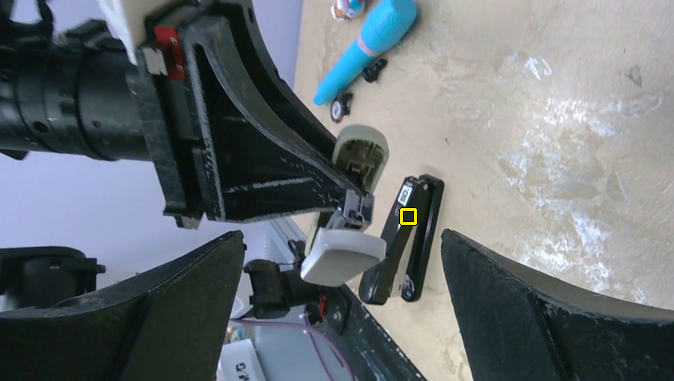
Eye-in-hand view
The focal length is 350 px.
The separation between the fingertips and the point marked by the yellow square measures 217 mm.
